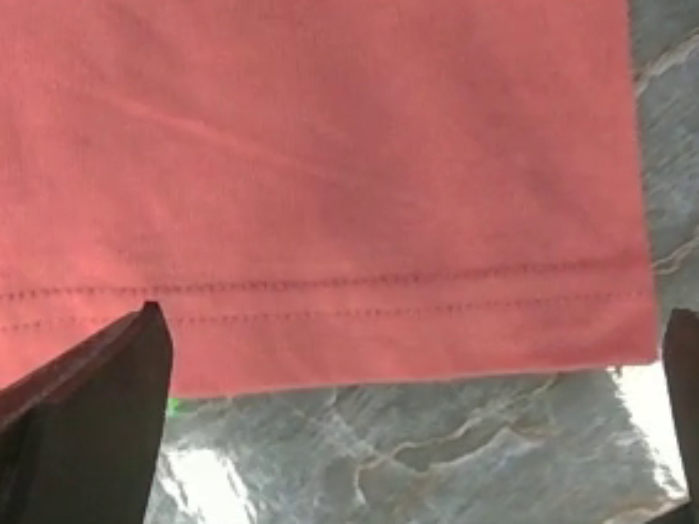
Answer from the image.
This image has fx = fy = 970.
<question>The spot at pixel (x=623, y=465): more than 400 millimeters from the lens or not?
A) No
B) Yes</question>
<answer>A)</answer>
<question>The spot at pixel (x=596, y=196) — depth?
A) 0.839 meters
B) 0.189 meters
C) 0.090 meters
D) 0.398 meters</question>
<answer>B)</answer>
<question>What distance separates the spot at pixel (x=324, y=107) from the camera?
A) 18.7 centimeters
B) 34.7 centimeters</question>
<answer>A)</answer>
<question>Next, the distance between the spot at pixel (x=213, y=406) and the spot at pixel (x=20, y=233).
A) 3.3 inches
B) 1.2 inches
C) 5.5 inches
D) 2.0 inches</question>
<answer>D)</answer>
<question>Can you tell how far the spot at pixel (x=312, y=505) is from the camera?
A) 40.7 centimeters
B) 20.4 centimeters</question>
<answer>B)</answer>
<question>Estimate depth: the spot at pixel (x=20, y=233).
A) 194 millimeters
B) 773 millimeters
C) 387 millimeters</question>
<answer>A)</answer>
